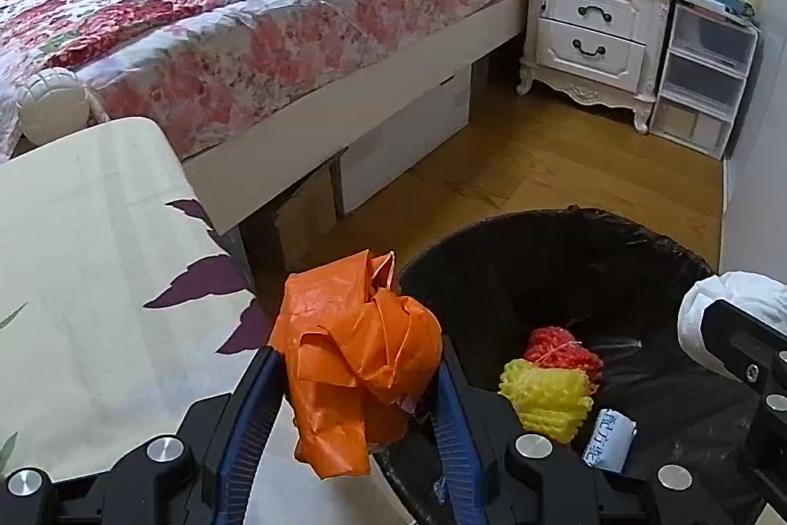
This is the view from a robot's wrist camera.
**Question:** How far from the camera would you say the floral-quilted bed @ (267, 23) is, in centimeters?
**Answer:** 73cm.

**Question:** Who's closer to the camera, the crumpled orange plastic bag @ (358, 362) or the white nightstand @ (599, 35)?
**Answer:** The crumpled orange plastic bag.

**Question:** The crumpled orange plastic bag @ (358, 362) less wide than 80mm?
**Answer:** Yes.

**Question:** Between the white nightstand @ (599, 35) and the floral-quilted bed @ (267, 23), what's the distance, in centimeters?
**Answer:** 127cm.

